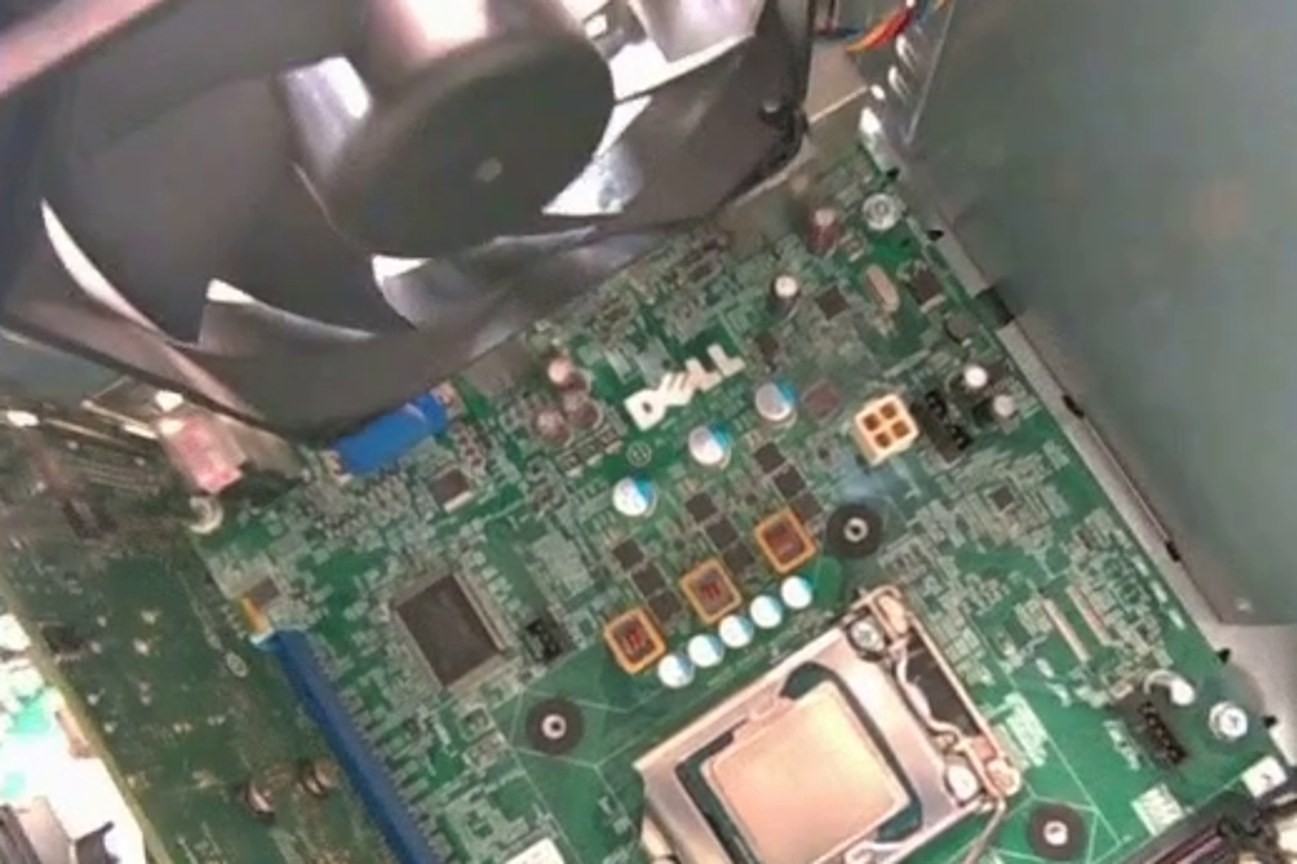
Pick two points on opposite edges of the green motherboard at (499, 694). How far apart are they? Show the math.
Actual size ~ 18.7 cm
Edges: (139, 811), (1106, 498)
Size in pixels = sqrt((1106 - 139)**2 + (811 - 498)**2) = 1016 px
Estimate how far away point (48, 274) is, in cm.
9.8
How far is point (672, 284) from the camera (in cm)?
22.0
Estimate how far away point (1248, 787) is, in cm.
20.9
